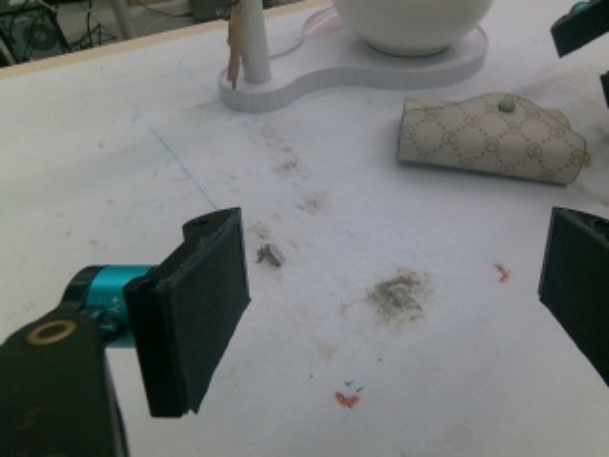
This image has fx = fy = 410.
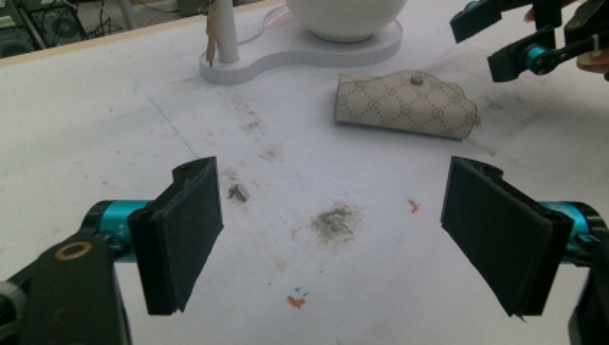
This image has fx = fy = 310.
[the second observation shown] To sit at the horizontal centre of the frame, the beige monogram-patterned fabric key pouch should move left.
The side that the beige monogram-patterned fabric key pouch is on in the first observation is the right.
